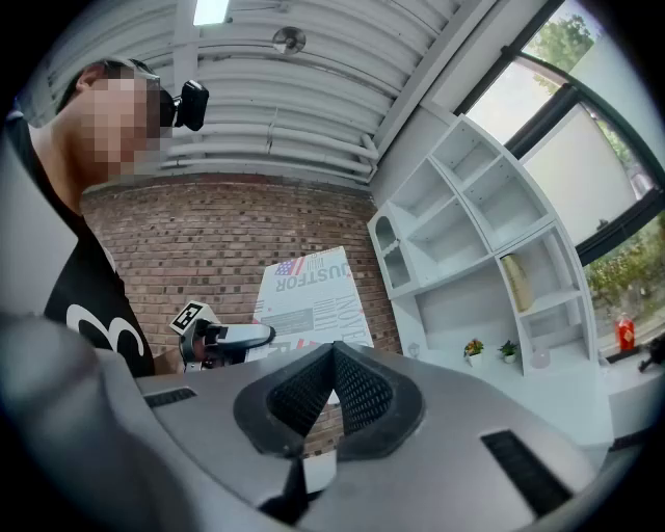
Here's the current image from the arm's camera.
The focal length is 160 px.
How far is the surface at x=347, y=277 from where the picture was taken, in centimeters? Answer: That's 23.9 cm.
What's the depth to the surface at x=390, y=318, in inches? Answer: Roughly 44.5 in.
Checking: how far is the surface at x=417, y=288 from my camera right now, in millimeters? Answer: It's about 826 mm away.
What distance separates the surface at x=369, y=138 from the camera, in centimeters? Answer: It's 141.1 cm away.
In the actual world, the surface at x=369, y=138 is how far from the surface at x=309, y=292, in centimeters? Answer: 187.2 cm
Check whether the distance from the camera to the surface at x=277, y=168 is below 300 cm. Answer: yes
